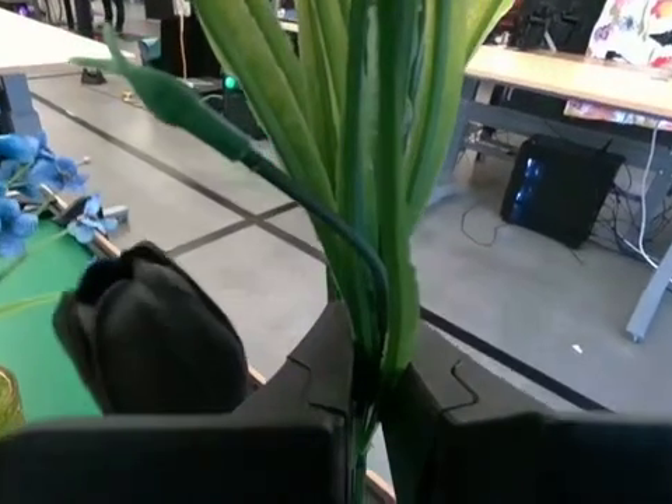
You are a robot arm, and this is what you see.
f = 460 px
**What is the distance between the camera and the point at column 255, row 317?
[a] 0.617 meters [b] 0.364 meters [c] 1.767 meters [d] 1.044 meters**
[c]

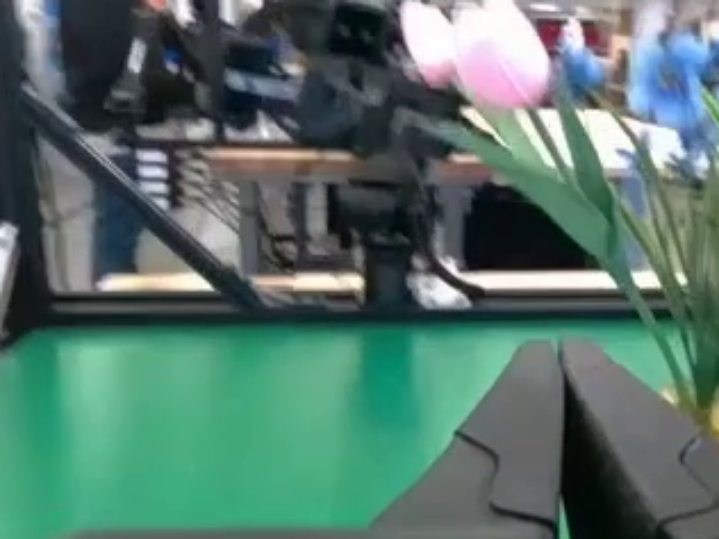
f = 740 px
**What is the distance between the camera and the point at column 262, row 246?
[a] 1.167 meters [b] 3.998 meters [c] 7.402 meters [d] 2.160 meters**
[d]

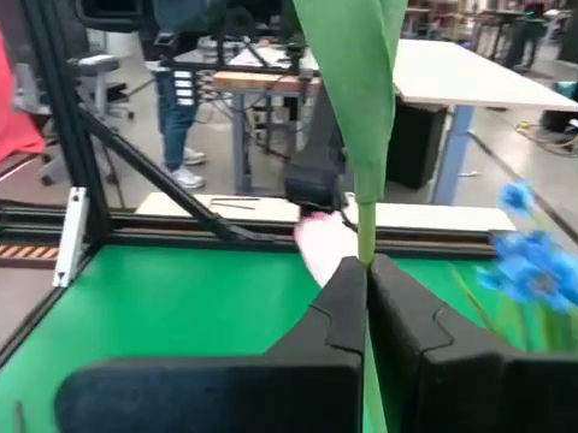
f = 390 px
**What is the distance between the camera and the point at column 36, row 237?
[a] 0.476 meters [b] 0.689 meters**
[b]

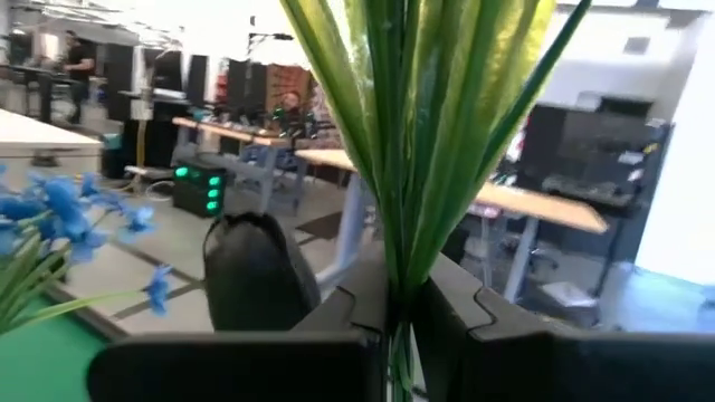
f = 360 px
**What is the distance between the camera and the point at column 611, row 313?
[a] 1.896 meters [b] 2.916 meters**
[b]

